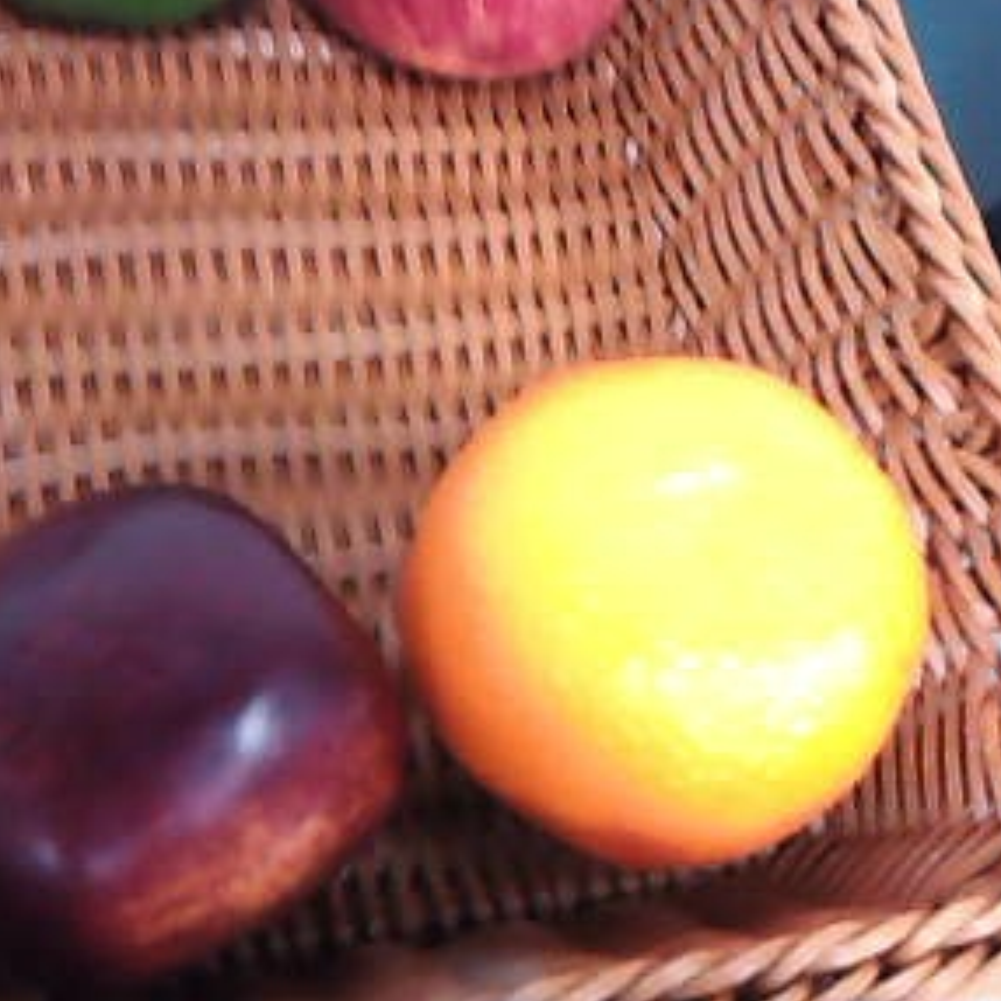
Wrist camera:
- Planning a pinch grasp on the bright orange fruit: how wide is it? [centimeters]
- Approx. 7.3 centimeters.
